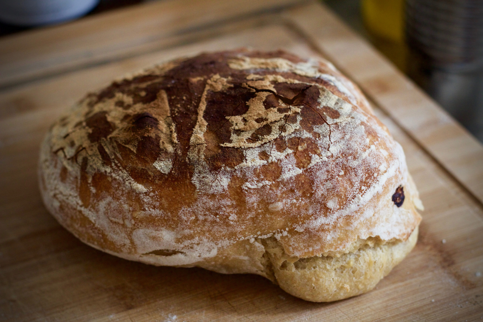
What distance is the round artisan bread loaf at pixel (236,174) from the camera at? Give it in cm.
43.1 centimeters

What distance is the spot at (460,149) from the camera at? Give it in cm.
54.1 centimeters

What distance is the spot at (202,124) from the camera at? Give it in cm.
44.9 centimeters

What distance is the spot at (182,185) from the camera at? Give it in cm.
43.5 centimeters

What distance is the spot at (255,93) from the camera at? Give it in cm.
45.8 centimeters

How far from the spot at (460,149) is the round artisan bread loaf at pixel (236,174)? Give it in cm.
20.4 centimeters

